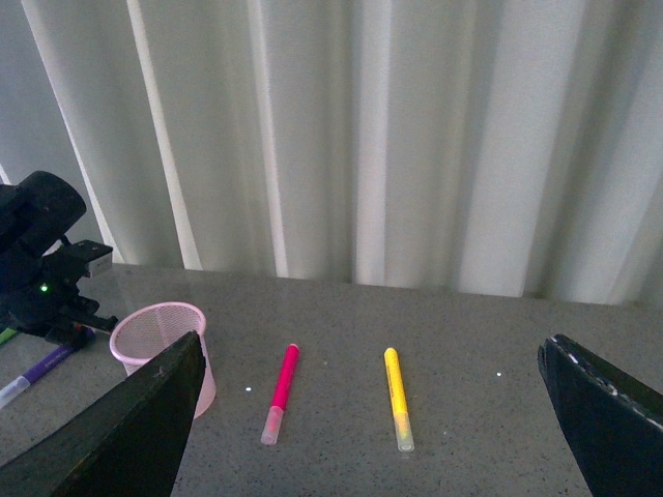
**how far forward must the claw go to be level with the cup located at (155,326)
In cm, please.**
27.0 centimeters

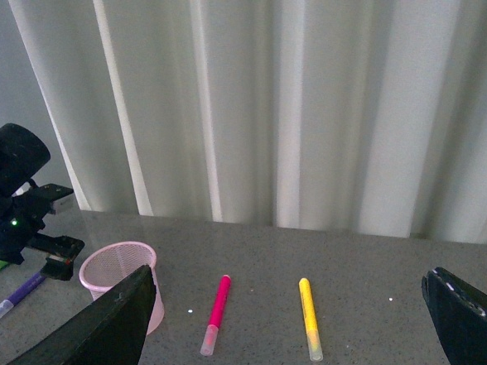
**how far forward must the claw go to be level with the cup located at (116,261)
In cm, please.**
27.0 centimeters

